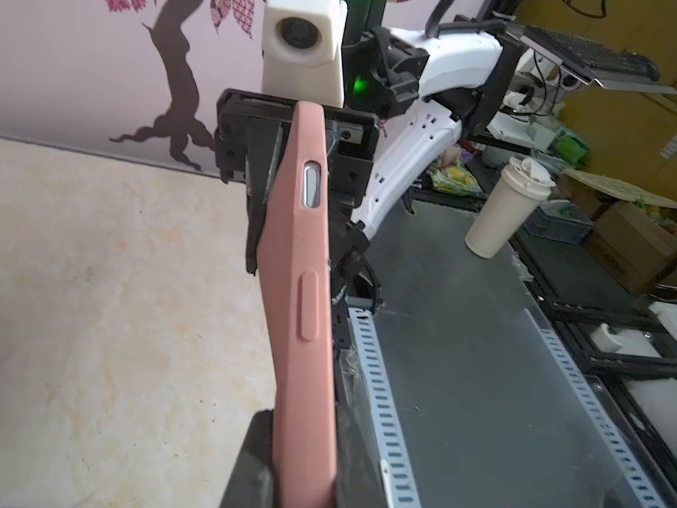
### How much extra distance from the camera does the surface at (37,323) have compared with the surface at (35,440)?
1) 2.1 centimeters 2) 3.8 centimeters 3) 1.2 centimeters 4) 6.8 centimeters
4

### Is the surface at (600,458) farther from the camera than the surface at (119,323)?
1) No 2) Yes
2

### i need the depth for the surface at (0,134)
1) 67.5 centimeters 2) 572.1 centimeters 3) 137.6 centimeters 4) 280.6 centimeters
1

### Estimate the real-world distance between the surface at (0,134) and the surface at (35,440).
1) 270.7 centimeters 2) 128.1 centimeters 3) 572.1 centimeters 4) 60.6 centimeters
4

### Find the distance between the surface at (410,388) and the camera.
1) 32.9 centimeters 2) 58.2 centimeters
2

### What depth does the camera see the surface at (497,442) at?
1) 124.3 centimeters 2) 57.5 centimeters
2

